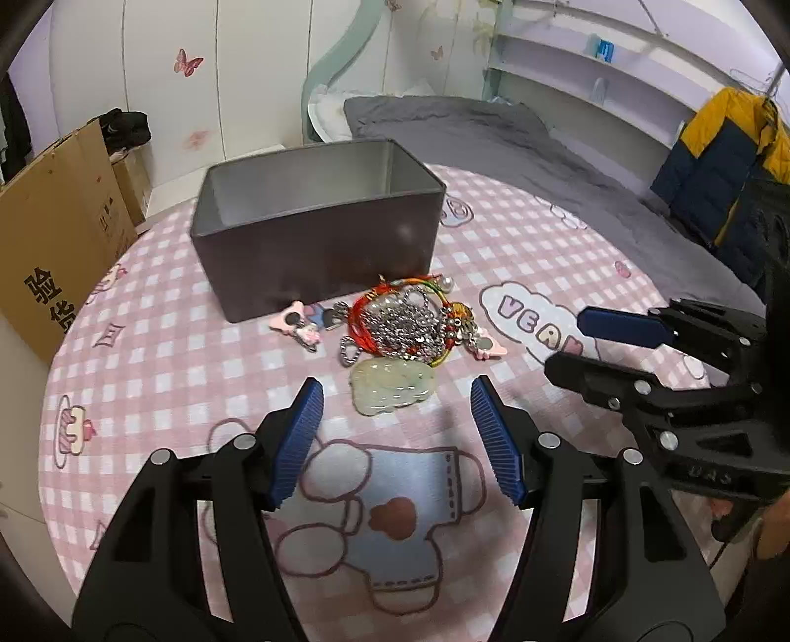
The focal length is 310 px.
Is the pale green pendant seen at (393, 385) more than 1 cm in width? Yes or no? Yes.
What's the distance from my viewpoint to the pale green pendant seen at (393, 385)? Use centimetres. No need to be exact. Around 15 cm.
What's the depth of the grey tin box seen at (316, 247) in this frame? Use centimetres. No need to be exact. Around 16 cm.
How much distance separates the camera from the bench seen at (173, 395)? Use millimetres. Around 131 mm.
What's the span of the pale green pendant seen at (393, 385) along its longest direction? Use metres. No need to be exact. Around 0.04 m.
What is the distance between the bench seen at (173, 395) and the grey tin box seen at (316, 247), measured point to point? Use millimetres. Around 118 mm.
